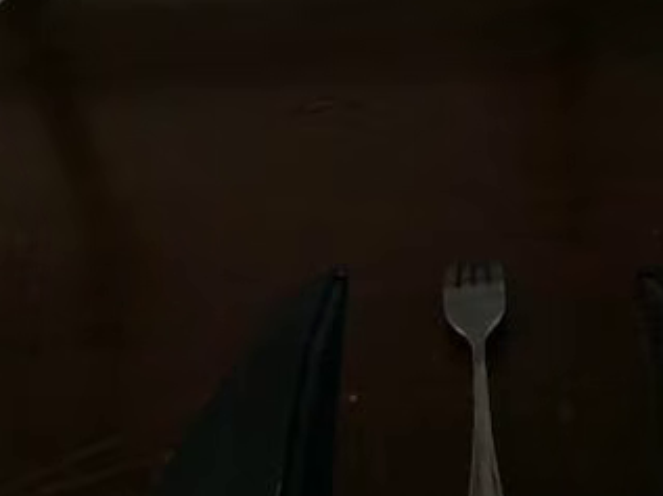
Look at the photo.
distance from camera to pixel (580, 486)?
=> 25.0 centimetres
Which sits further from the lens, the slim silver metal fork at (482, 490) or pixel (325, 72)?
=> Pixel (325, 72)
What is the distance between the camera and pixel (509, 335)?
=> 30.6 centimetres
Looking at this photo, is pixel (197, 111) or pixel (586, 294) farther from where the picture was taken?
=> Pixel (197, 111)
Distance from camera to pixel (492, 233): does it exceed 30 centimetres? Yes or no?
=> Yes
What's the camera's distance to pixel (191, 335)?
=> 33.5 centimetres
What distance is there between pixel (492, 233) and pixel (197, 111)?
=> 21.6 centimetres
